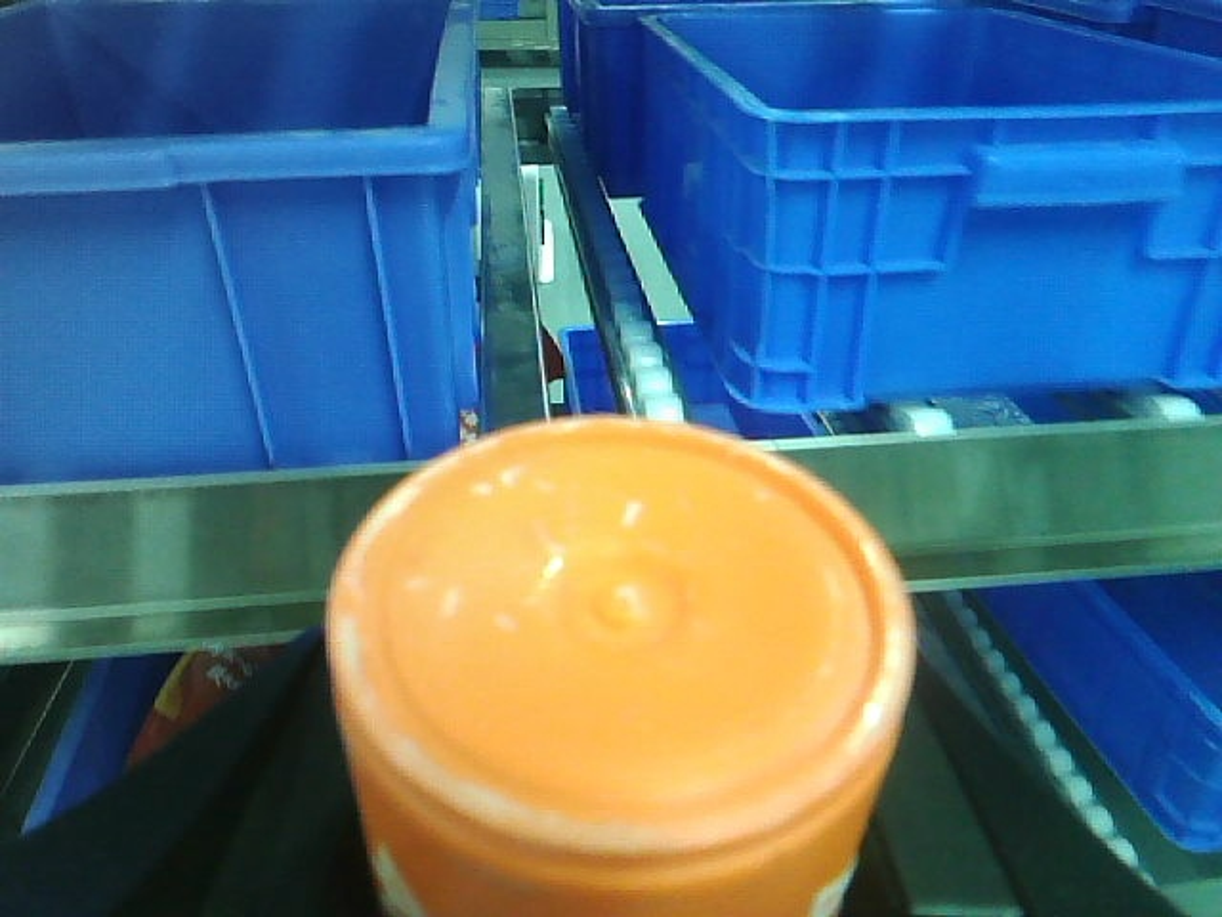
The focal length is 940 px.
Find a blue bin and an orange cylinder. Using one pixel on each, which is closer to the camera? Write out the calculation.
Blue bin: at (239, 176), depth ≈ 37.0 cm
Orange cylinder: at (621, 648), depth ≈ 7.9 cm
Compare the depths: 7.9 < 37.0
Closer to the camera: orange cylinder
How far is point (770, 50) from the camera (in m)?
0.79
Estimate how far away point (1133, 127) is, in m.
0.45
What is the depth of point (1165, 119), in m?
0.44
